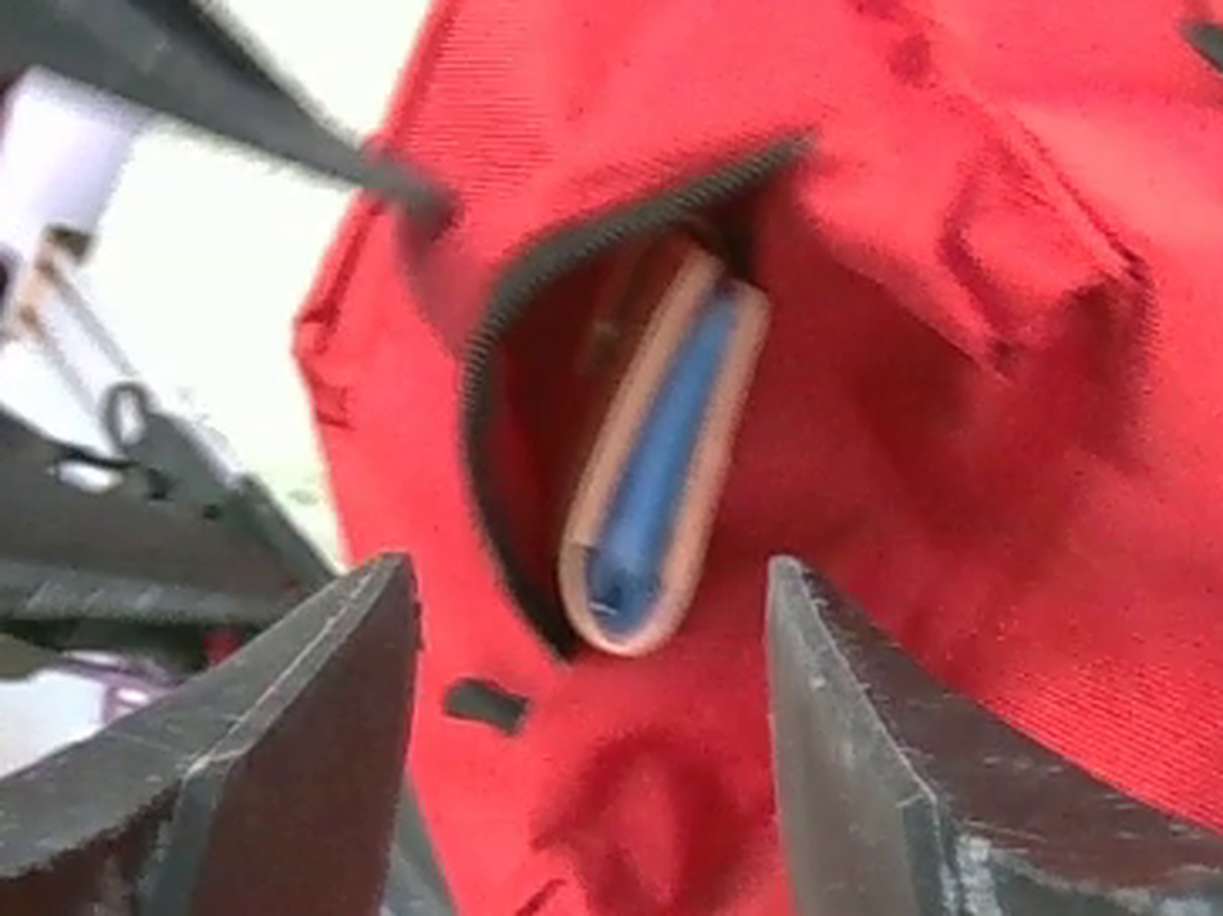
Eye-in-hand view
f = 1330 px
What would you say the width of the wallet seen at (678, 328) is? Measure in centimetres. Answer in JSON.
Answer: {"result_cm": 2.7}
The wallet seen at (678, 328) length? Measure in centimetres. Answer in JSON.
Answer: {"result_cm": 8.4}
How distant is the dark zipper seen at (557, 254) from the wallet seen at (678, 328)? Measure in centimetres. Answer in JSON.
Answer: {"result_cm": 3.3}
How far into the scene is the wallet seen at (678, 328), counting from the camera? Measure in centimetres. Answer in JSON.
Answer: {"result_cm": 25.7}
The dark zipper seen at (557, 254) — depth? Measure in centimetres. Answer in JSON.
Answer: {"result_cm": 23.6}
